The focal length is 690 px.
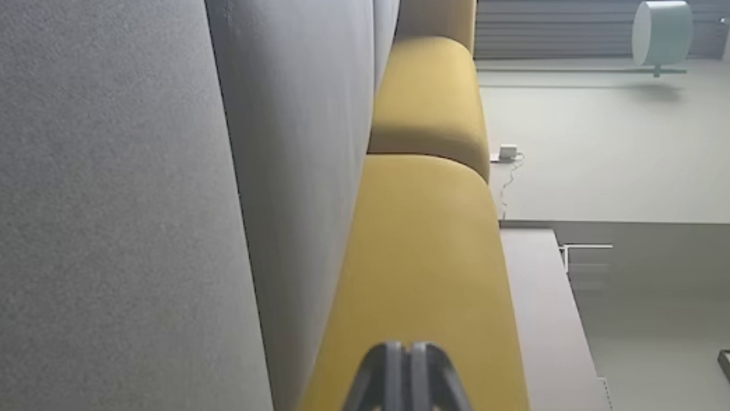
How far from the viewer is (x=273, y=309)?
2.456ft

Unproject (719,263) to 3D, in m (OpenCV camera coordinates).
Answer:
(1.144, 0.183, 2.131)

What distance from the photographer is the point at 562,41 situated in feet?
12.66

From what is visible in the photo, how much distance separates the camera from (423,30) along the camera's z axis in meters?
2.93

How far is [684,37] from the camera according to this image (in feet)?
11.16

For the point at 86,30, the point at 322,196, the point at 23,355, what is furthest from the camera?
the point at 322,196

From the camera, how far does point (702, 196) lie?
2.25m

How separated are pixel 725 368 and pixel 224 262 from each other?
1.84 meters

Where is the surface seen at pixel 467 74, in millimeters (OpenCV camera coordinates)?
(369, -459, 2498)

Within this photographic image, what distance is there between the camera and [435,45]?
2.78 metres

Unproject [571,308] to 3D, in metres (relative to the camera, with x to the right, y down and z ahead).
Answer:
(0.536, 0.265, 1.727)

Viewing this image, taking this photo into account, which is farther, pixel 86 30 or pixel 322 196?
pixel 322 196

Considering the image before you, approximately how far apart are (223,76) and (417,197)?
3.190ft

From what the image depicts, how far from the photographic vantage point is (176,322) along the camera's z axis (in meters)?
0.33

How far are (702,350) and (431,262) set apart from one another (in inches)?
43.40

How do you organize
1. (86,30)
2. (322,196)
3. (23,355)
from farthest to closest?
1. (322,196)
2. (86,30)
3. (23,355)

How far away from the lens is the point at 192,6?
0.40 m

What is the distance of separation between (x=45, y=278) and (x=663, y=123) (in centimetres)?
304.6

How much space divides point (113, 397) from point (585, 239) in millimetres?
2032

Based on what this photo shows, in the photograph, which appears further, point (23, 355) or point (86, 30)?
point (86, 30)

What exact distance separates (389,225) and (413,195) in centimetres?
17.4

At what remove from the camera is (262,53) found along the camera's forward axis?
66.3 cm
